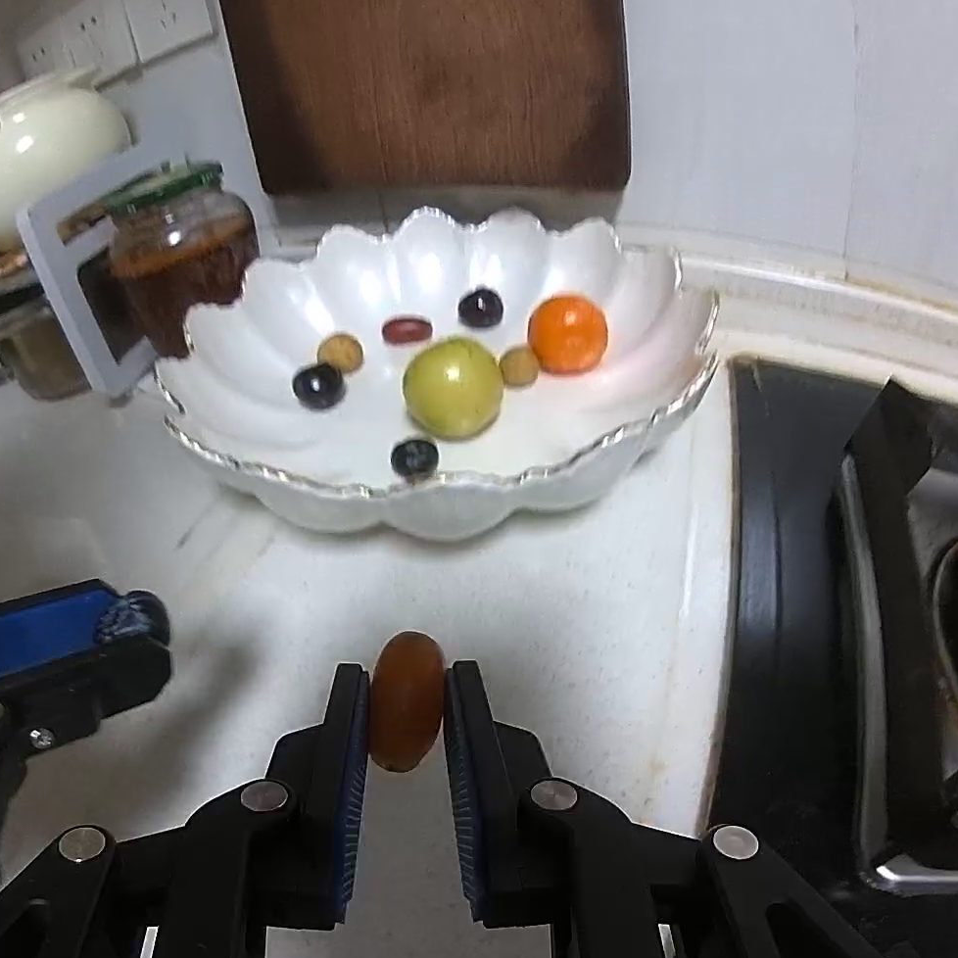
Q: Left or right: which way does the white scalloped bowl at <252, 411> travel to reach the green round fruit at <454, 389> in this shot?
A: Right
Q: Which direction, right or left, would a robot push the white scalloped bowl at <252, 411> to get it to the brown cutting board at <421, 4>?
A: Right
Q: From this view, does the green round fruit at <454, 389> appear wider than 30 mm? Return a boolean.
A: True
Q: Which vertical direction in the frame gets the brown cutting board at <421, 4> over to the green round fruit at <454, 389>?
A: Down
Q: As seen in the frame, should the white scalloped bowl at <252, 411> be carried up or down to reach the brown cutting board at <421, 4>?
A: Up
